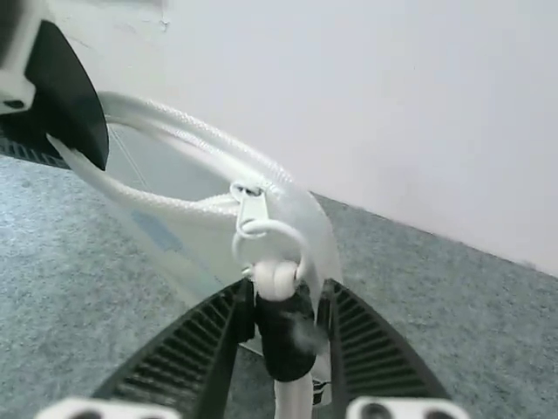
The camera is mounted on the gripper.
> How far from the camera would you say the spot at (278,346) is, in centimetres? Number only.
12.6
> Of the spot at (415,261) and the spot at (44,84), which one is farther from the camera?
spot at (415,261)
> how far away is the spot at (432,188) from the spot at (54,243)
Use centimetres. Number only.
40.7
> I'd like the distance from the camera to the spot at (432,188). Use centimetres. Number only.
45.4
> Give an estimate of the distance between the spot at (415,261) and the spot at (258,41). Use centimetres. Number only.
33.6
